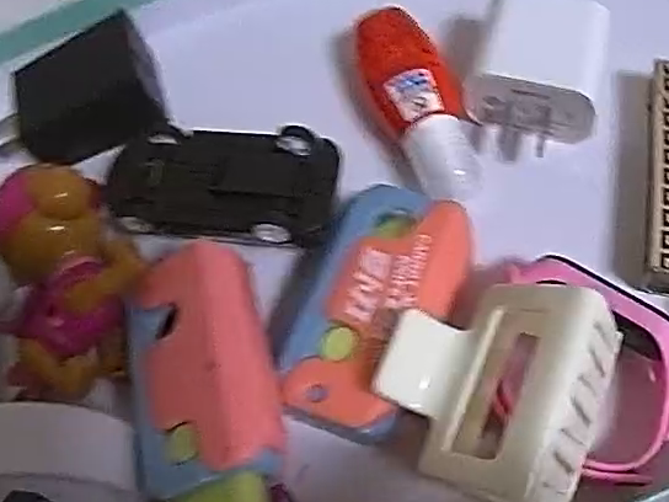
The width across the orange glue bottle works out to 28 mm.
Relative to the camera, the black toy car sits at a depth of 221 mm.
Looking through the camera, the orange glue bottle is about 232 mm away.
